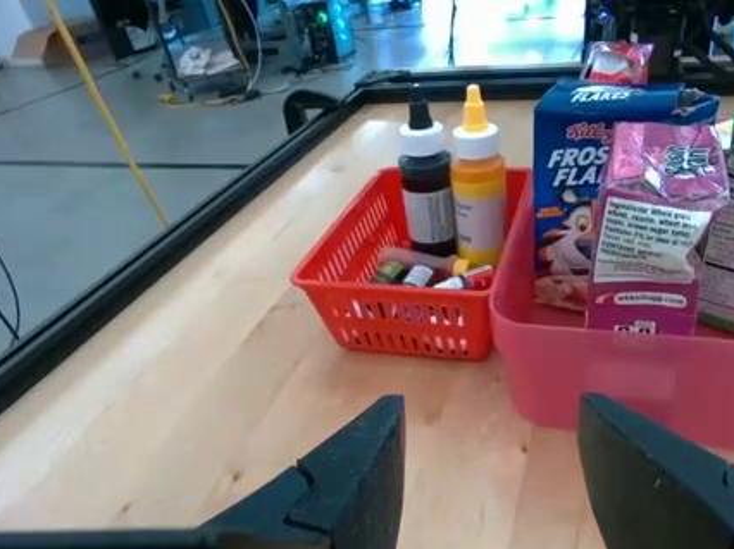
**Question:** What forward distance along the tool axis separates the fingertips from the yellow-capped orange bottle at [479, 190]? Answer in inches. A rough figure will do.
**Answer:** 10 inches

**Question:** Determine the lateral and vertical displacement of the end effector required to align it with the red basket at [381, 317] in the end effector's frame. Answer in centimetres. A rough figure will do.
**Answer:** 4 centimetres left / 5 centimetres down

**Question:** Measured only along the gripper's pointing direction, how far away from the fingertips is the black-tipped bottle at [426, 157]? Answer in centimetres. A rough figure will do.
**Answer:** 26 centimetres

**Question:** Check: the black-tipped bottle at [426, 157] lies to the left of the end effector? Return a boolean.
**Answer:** True

